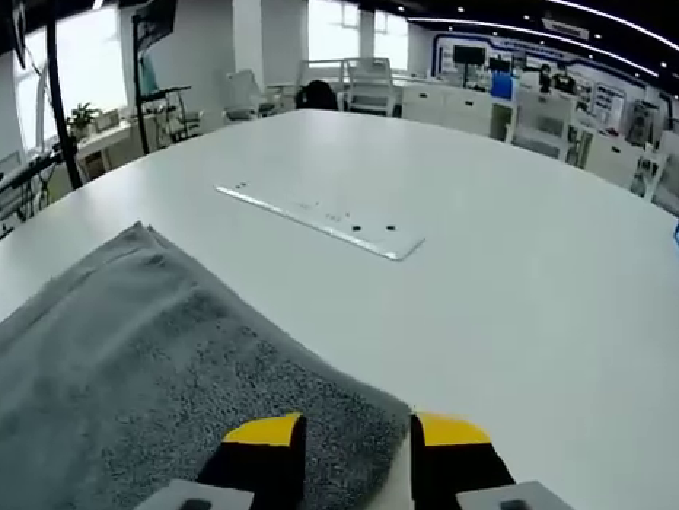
Q: Give me the depth of the spot at pixel (364, 89). [m] Round it. Just the number.
A: 2.5
Q: I wonder if the spot at pixel (346, 330) is further away from the camera than the spot at pixel (209, 427). Return a boolean.
A: True
Q: Between the spot at pixel (96, 236) and the spot at pixel (570, 60), which is nearer the lens?
A: spot at pixel (96, 236)
